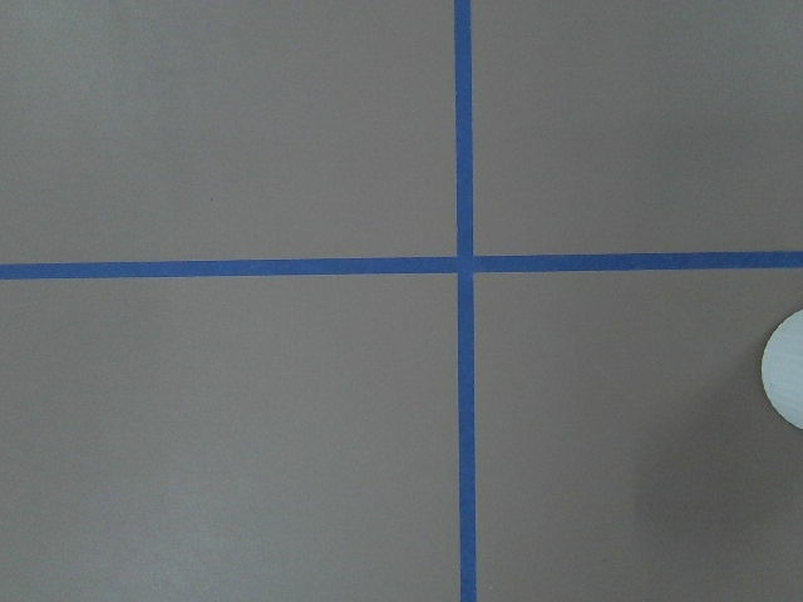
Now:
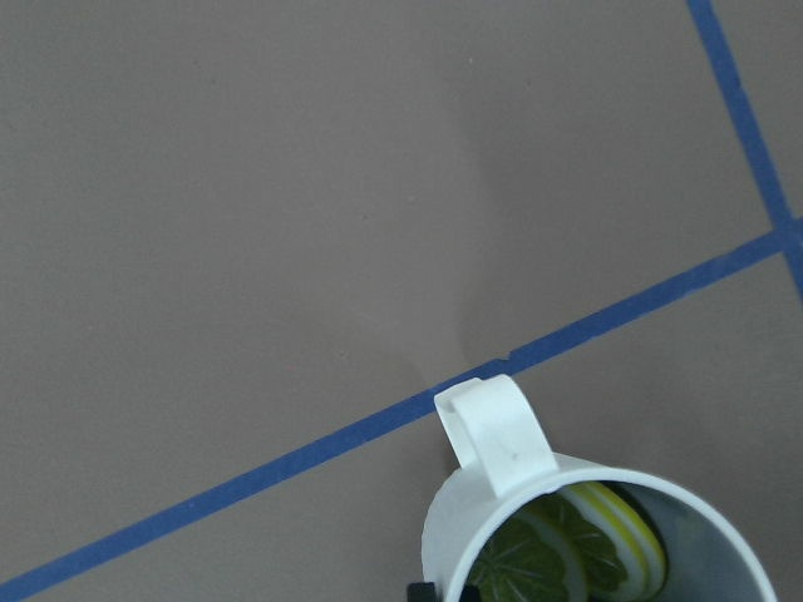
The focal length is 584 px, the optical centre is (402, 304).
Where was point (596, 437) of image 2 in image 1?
out of view
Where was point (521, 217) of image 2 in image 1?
out of view
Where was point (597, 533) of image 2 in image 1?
out of view
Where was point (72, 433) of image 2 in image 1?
[616, 176]
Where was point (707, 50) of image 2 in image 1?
out of view
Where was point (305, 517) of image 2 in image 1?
[740, 300]
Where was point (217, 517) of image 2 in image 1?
[682, 273]
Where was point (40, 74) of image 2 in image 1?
out of view
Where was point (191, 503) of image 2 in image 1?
[669, 256]
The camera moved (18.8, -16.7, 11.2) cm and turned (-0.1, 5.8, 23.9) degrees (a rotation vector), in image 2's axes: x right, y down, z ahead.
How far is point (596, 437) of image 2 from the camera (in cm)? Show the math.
Match in image 1: out of view, so can't triangulate
Depth by eye ≈ 25.3 cm
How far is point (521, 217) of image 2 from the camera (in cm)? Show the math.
Match in image 1: out of view, so can't triangulate
Depth by eye ≈ 24.5 cm
